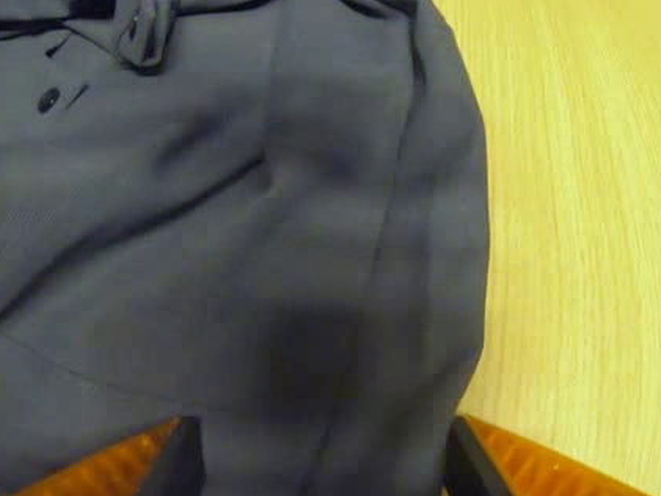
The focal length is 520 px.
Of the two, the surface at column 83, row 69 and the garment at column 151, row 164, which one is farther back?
the surface at column 83, row 69

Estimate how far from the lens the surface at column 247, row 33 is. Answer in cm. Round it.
About 24 cm.

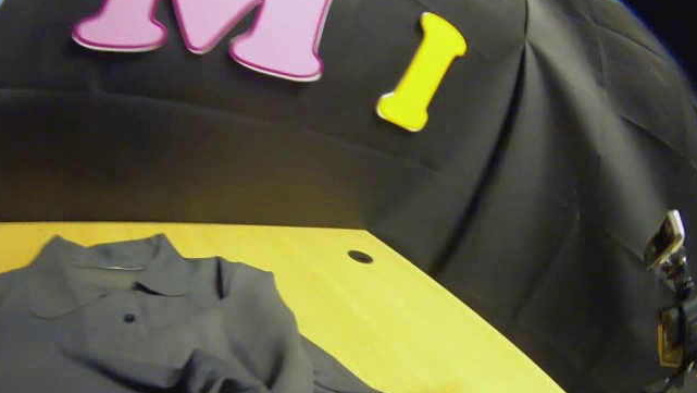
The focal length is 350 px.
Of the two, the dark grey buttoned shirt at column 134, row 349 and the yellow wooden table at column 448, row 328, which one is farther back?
the yellow wooden table

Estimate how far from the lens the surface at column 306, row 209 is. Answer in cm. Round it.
About 67 cm.

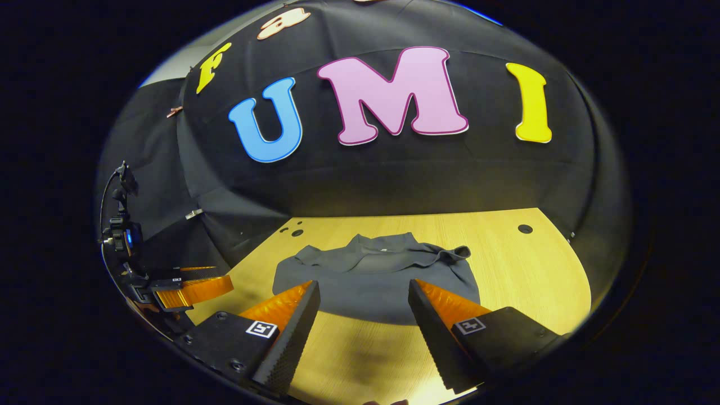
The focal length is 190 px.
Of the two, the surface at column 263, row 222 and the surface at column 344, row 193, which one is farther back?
the surface at column 263, row 222

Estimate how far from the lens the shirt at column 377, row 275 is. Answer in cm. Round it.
About 41 cm.

